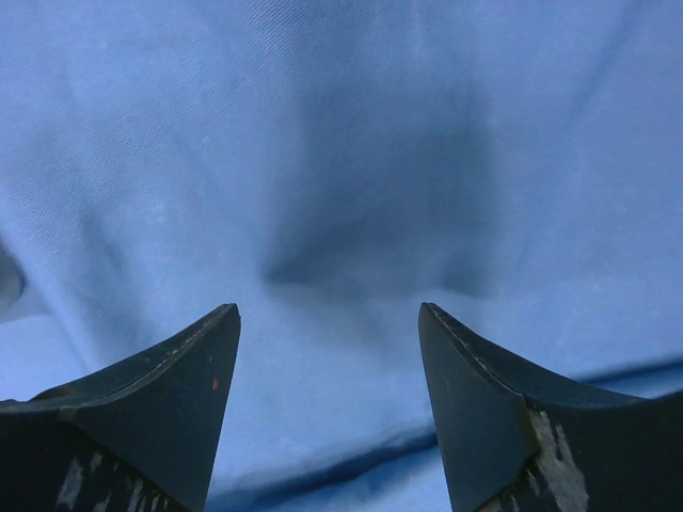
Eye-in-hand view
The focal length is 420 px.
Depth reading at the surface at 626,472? About 4 cm from the camera.
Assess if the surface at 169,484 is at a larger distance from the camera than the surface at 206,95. no
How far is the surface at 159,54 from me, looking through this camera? The surface at 159,54 sits about 13 cm away.
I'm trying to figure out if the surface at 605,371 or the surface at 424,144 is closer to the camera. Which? The surface at 424,144, by the look of it.
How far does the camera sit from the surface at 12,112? The depth is 14 cm.
